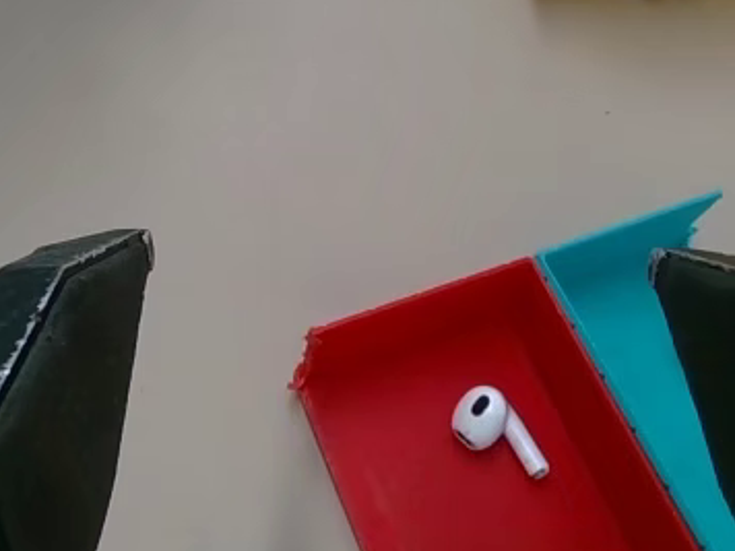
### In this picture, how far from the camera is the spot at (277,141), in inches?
Roughly 11.3 in

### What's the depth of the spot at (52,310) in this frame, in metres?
Roughly 0.070 m

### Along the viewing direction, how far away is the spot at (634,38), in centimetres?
Roughly 33.4 cm

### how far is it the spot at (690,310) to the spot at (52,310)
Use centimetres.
Roughly 6.9 cm

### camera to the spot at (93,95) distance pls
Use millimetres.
Roughly 286 mm

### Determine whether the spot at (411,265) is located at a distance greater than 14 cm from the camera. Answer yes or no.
Yes

